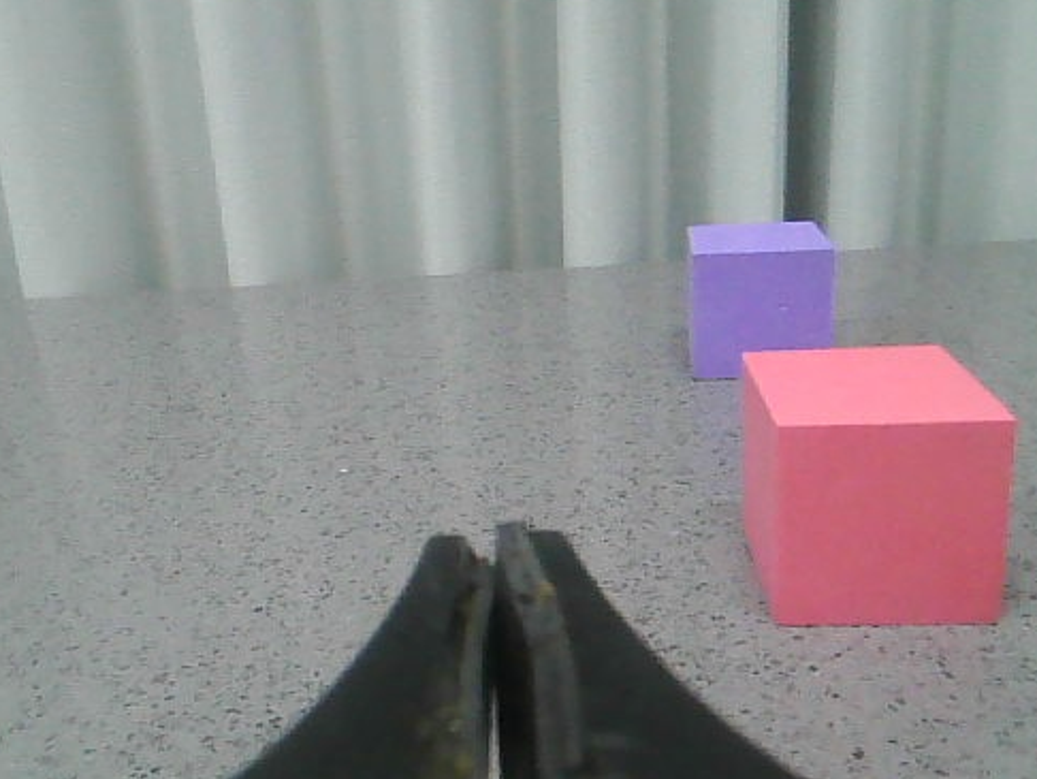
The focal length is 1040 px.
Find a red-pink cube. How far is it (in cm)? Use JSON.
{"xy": [880, 449], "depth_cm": 27.3}
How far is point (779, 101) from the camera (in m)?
0.674
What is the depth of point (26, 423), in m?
0.489
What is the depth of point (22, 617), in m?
0.325
